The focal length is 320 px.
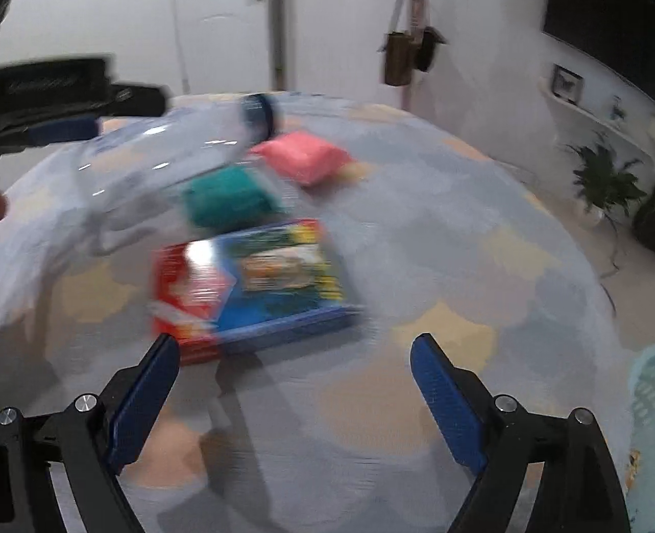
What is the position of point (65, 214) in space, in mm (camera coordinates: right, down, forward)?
(-196, -38, 173)

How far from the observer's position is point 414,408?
121 millimetres

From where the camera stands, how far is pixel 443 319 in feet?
0.493

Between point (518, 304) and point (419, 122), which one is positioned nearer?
point (518, 304)

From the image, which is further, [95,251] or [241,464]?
[95,251]

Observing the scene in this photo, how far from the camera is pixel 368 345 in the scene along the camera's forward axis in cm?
13.8

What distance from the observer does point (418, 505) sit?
0.310 feet

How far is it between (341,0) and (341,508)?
1766 millimetres

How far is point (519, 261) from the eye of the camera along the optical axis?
18.0 centimetres

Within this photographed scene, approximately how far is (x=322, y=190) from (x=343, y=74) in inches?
63.30

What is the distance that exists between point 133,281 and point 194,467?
102 mm

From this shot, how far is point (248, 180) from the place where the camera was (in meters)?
0.170

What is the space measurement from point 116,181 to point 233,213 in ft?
0.408

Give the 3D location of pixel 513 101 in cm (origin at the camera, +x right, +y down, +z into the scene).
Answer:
(100.5, -84.2, 127.5)

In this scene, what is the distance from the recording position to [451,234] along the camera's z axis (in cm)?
18.9

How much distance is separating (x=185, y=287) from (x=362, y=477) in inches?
4.23

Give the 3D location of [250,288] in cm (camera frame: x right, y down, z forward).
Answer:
(-3.2, 0.9, 12.9)

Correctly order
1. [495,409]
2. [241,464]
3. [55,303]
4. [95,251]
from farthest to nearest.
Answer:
1. [95,251]
2. [55,303]
3. [241,464]
4. [495,409]

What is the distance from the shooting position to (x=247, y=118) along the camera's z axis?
0.219 metres

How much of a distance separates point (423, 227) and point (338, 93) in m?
1.673

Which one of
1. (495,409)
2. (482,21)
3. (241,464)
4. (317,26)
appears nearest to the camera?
(495,409)

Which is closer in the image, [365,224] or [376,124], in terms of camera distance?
[365,224]

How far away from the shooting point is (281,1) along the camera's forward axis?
1220 mm
